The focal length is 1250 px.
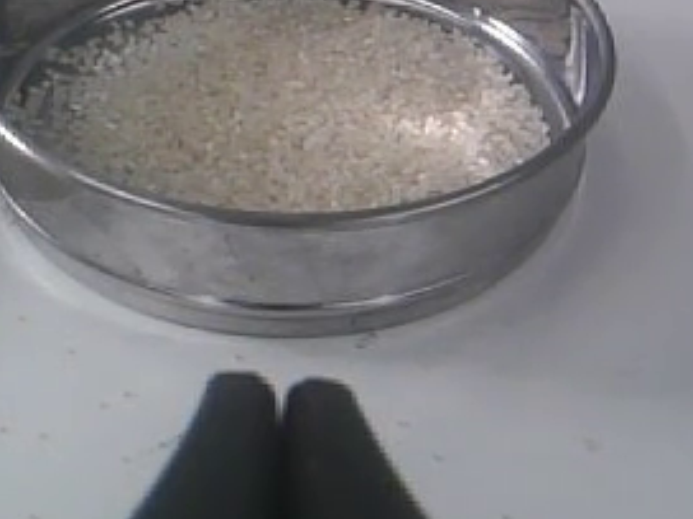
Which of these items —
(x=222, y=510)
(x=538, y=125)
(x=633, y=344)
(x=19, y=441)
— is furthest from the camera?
(x=538, y=125)

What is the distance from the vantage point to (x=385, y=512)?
93 millimetres

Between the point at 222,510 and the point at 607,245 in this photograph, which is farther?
the point at 607,245

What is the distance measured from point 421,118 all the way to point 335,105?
0.030 metres

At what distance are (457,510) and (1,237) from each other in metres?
0.161

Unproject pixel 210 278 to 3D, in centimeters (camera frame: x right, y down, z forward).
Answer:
(-3.7, 0.5, 33.7)

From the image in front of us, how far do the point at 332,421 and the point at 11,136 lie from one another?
0.254m

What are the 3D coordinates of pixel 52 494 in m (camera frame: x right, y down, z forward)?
(-0.072, 0.057, 0.312)

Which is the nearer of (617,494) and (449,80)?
(617,494)

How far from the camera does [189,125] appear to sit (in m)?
0.414

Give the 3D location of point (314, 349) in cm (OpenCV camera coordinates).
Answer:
(-0.9, 2.5, 35.3)

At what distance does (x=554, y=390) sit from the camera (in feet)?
1.141

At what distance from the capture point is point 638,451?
335 mm

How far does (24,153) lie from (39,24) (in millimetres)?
114

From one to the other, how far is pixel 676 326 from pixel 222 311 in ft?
0.426

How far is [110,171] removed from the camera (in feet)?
1.295

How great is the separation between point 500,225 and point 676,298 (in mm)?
64

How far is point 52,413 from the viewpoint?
330mm

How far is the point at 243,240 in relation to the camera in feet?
1.062

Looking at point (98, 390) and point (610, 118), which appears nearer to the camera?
point (98, 390)

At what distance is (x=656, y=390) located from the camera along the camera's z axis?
0.351 m

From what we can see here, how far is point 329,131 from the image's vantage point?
16.35 inches

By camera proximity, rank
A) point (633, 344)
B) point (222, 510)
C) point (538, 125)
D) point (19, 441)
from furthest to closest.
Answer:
point (538, 125), point (633, 344), point (19, 441), point (222, 510)
